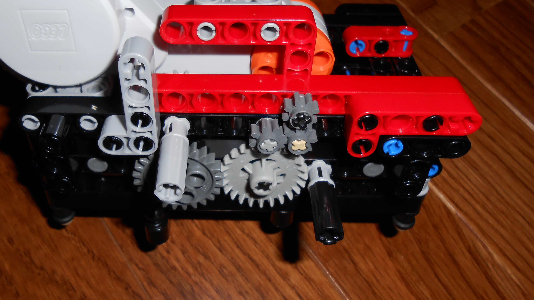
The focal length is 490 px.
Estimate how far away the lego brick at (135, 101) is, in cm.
12.3
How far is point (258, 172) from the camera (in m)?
0.136
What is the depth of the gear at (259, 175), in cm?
14.0
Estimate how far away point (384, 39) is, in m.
0.161
